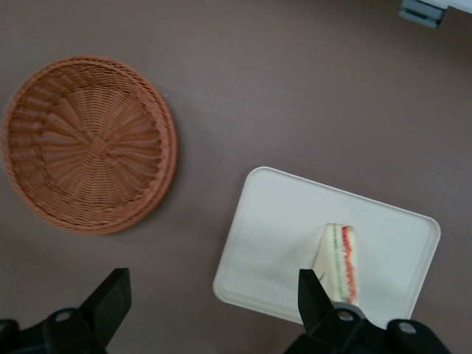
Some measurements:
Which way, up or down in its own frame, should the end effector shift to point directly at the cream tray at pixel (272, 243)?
It's down.
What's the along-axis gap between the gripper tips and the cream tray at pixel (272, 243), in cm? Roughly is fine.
36 centimeters in the pointing direction.
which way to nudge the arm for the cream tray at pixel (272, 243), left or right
I'm going with right.
